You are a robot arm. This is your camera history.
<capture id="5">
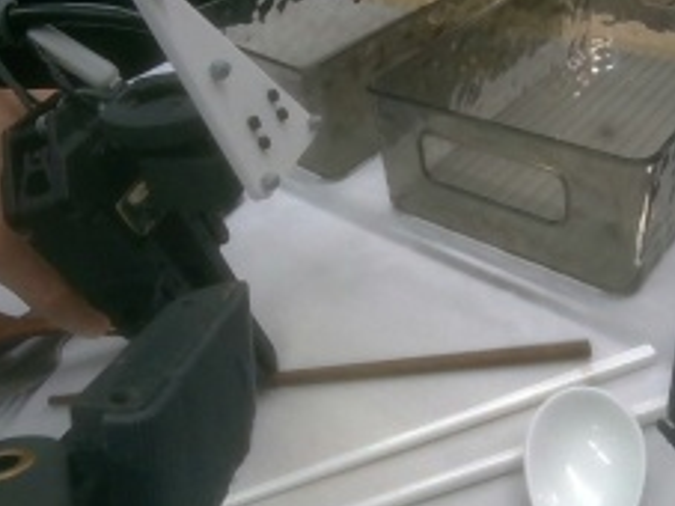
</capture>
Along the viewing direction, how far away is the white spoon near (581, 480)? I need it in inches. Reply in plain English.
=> About 8.7 inches.
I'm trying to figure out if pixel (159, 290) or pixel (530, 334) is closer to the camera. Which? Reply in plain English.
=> Should be pixel (159, 290).
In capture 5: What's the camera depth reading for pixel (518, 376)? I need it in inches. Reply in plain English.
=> About 10.7 inches from the camera.
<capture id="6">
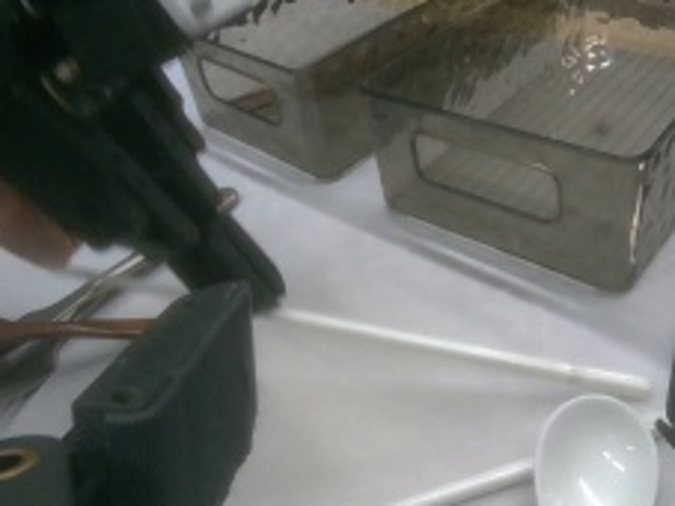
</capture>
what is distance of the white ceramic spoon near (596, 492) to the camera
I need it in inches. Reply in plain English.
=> About 8.6 inches.
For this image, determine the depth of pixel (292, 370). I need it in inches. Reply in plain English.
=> Around 11.9 inches.
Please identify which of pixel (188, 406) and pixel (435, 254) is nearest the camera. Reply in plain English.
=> Pixel (188, 406) is in front.
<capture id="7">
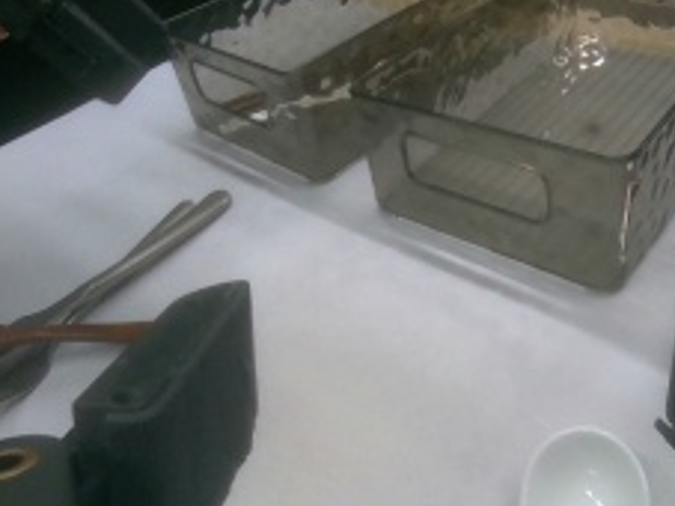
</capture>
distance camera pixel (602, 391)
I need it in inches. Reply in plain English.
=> It's about 10.1 inches away.
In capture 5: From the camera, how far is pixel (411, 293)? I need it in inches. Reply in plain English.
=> I'd say 12.8 inches.
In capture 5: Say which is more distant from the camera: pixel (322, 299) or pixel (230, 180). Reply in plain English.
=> Pixel (322, 299).
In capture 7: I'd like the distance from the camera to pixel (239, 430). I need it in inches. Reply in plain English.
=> Approximately 3.6 inches.
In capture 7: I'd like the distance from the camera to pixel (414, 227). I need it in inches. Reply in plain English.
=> Around 14.3 inches.
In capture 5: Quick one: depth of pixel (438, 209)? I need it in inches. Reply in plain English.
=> It's about 13.8 inches away.
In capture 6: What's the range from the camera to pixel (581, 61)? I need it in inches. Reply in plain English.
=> Looks like 18.4 inches.
